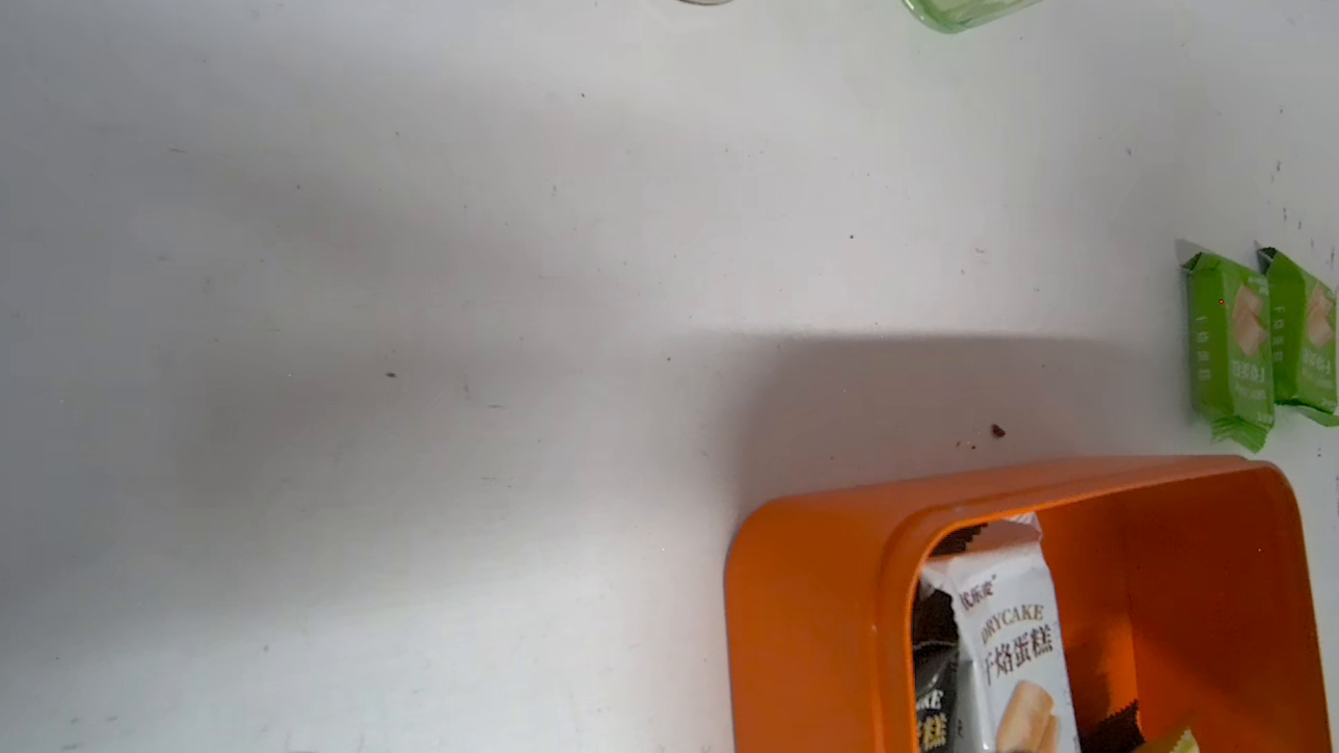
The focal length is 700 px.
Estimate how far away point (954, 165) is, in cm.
24.8
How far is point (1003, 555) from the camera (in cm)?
19.2
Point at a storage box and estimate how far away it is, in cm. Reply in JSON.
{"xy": [1170, 536], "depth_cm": 25.4}
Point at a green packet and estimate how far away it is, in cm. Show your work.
Pixel: (1302, 298)
Edge pixels: (1295, 263), (1313, 420)
Size in pixels = sqrt((1313 - 1295)**2 + (420 - 263)**2) = 158 px
Physical size ~ 7.4 cm
Distance = focal length * physical size / size in pixels = 700 * 7.4 / 158 = 32.8 cm
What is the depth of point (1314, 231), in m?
0.396
